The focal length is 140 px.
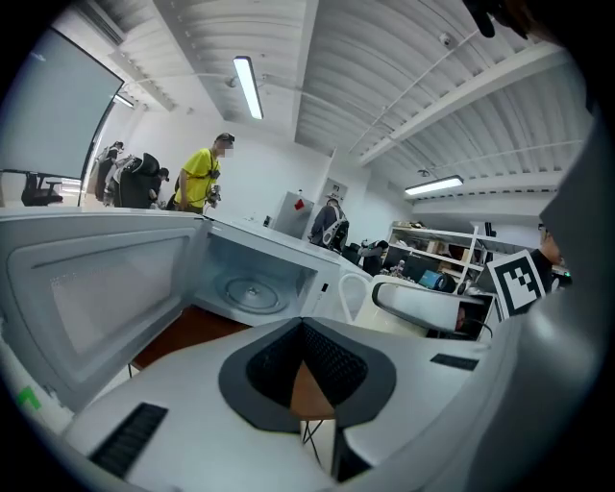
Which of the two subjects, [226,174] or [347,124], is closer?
[347,124]

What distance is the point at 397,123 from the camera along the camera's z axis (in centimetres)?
151.3

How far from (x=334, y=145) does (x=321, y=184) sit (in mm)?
960

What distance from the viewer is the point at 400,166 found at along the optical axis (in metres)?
2.486

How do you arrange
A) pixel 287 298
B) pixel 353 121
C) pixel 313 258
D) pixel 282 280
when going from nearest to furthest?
pixel 313 258 < pixel 287 298 < pixel 282 280 < pixel 353 121

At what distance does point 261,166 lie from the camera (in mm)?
2723

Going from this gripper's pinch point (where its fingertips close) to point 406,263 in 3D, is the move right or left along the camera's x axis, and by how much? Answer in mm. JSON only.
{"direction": "right", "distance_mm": 1721}

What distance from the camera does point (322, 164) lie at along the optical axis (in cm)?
291.3

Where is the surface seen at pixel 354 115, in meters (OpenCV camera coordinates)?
(0.695, -1.883, 1.653)

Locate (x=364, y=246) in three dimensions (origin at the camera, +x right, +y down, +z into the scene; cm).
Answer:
(73.4, 2.9, 175.7)

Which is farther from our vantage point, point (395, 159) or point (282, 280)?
point (395, 159)

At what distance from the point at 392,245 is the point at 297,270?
3.215 m

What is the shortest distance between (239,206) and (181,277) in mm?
2871

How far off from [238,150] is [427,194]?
449.7 centimetres

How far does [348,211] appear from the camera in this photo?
2934 mm

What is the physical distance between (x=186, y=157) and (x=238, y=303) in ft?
12.445

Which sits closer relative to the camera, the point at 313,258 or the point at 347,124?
the point at 313,258

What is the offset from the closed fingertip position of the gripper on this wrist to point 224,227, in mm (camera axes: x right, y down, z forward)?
(-187, -90, 181)

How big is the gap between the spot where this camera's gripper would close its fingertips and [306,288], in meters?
0.288

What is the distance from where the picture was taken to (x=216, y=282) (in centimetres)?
40.2

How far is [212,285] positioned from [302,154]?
3.202 metres

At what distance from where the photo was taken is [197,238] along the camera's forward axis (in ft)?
0.879

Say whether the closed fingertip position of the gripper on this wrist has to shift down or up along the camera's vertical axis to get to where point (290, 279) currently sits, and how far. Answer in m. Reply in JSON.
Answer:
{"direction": "down", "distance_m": 0.094}

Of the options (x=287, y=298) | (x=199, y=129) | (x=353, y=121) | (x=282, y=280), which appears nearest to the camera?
(x=287, y=298)

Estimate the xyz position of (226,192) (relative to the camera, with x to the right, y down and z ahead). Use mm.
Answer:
(-1646, -1060, 2666)

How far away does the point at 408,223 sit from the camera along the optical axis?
2.807 m

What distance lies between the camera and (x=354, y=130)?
6.781 ft
